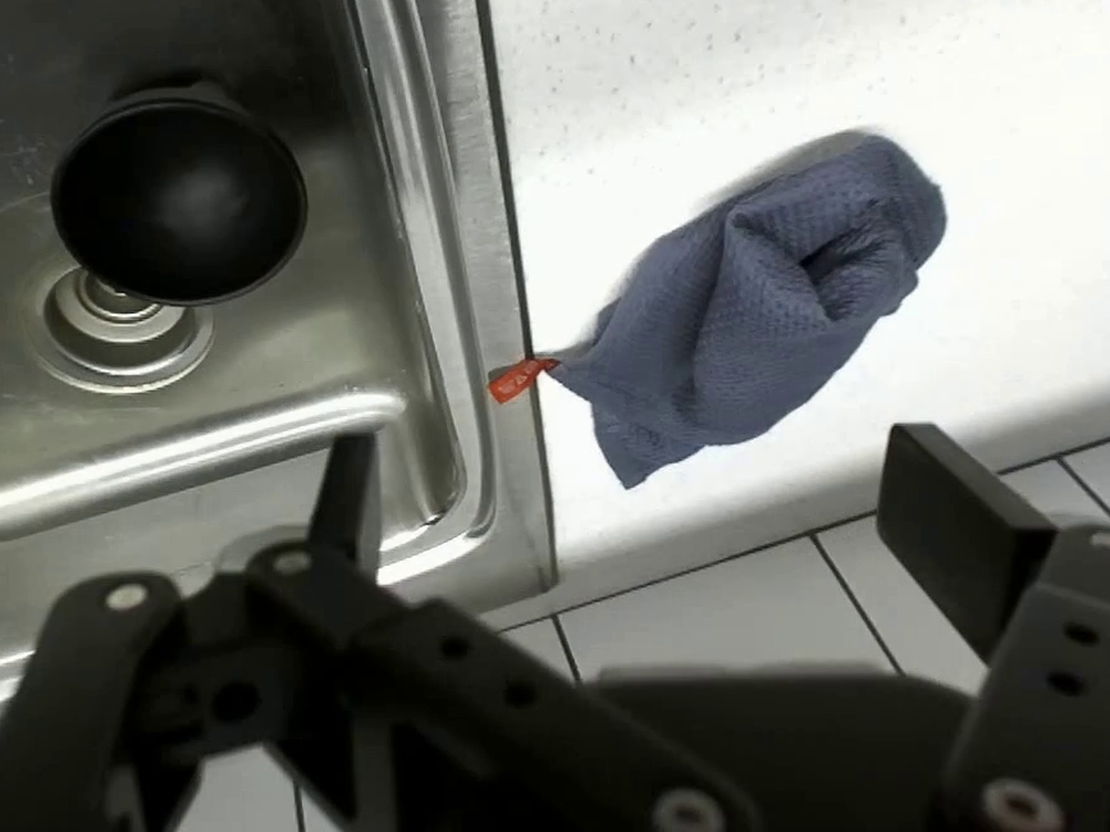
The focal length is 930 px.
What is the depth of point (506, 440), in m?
0.54
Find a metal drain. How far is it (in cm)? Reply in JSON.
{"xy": [119, 357], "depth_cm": 61.4}
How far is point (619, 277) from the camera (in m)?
0.48
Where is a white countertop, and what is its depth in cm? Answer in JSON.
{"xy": [1100, 229], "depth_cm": 54.5}
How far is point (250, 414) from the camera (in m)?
0.65
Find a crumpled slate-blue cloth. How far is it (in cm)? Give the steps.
Location: (741, 307)
Endpoints: (592, 415), (936, 186)
Size in pixels = sqrt((936 - 592)^2 + (415 - 186)^2) = 413 px
Real size ≈ 21.4 cm
Depth = focal length * real size / size in pixels = 930 * 21.4 / 413 = 48.2 cm
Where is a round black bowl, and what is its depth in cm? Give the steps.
Location: (179, 199)
Endpoints: (98, 120), (260, 282)
Size in pixels = sqrt((260 - 98)^2 + (282 - 120)^2) = 229 px
Real size ≈ 11.8 cm
Depth = focal length * real size / size in pixels = 930 * 11.8 / 229 = 47.9 cm
